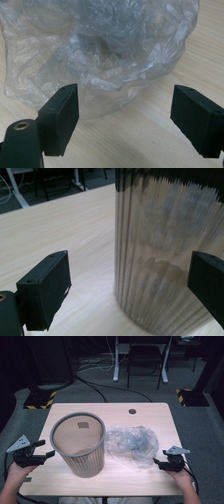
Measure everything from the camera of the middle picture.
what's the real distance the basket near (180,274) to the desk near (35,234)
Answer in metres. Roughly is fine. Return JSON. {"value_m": 0.37}
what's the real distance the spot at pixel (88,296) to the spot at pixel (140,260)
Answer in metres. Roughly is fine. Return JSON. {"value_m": 0.16}
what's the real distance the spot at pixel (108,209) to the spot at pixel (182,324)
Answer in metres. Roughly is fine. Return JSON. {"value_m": 0.40}
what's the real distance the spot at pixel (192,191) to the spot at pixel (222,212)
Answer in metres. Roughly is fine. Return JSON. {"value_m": 0.02}
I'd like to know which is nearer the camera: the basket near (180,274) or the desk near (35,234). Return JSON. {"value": "basket"}
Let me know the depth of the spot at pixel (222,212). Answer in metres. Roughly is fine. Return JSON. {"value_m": 0.09}
